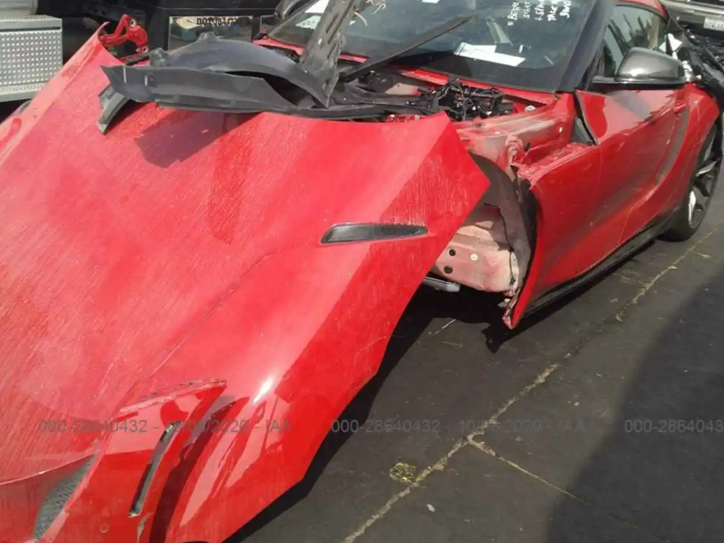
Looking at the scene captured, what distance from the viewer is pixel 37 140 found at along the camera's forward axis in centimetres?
311

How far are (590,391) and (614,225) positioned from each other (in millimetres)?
871

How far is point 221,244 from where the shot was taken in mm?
2606

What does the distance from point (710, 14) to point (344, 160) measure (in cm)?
1140

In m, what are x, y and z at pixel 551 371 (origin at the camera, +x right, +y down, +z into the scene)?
(0.88, 0.46, 3.92)

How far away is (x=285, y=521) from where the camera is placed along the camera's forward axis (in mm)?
2833

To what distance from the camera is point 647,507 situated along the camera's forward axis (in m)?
3.15

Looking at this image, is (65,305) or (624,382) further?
(624,382)

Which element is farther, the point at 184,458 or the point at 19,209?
the point at 19,209

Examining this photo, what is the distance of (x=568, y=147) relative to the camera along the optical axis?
138 inches

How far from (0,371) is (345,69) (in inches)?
80.4

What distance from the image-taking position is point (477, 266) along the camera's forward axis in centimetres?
350

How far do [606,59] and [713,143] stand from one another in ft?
5.74

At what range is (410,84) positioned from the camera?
12.6 feet

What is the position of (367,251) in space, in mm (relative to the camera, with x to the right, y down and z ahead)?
(15, -62, 2504)

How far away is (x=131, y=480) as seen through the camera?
196 centimetres

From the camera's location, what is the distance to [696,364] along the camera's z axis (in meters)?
4.17

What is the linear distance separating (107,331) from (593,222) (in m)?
2.34

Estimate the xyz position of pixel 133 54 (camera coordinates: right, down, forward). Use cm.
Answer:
(-112, -107, 394)

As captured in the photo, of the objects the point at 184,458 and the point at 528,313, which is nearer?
the point at 184,458

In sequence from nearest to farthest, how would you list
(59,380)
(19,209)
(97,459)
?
(97,459) → (59,380) → (19,209)

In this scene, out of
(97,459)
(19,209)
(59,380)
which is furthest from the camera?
(19,209)

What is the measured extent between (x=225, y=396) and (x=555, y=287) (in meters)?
1.98
